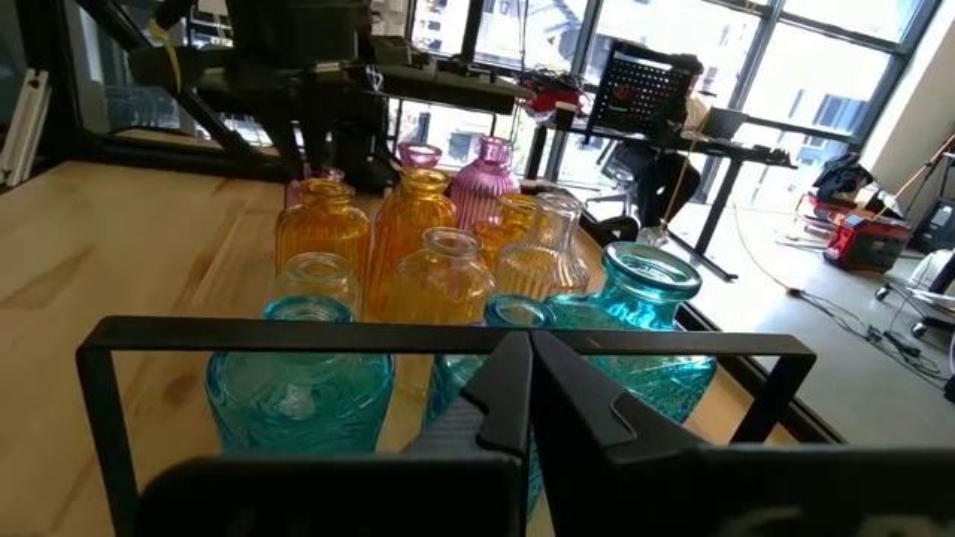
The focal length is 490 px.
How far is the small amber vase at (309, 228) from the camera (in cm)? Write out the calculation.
True span ≈ 5.9 cm
Endpoints: (276, 226), (368, 234)
Apparent span = sqrt((368 - 276)^2 + (234 - 226)^2) = 92 px
Distance from the camera = focal length * true span / apparent span = 490 * 5.9 / 92 = 31.4 cm
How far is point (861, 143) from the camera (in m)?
4.563
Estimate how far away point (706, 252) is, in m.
3.468
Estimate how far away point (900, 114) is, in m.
4.245
